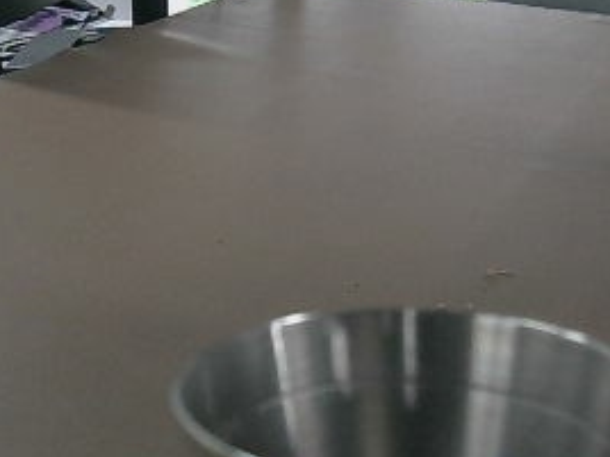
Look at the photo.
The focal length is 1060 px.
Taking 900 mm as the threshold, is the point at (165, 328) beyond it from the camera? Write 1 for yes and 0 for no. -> 0
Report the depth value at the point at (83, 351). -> The point at (83, 351) sits about 53 cm away.
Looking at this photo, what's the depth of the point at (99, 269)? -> Maybe 62 cm.
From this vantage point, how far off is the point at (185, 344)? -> Roughly 54 cm.
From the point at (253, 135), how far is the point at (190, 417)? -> About 68 cm, straight-line.
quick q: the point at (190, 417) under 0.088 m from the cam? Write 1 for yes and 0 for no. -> 0
